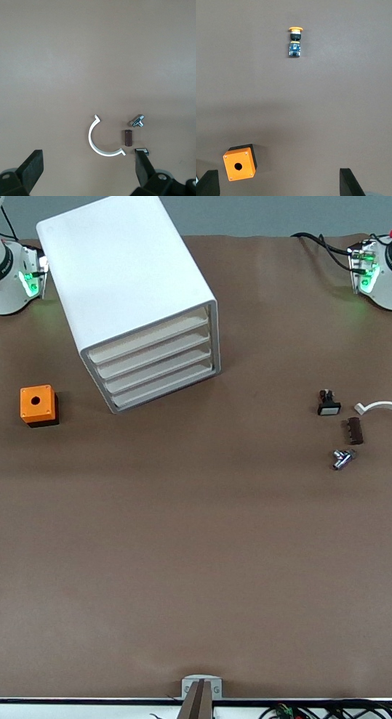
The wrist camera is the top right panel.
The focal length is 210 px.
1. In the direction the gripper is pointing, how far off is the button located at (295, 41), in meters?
0.407m
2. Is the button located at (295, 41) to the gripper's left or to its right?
Right
